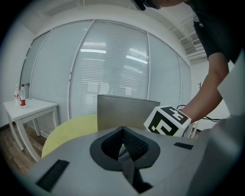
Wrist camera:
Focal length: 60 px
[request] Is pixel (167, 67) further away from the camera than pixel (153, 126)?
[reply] Yes.
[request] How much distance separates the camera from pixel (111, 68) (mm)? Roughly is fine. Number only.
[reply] 701
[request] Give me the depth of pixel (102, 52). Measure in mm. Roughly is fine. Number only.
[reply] 648
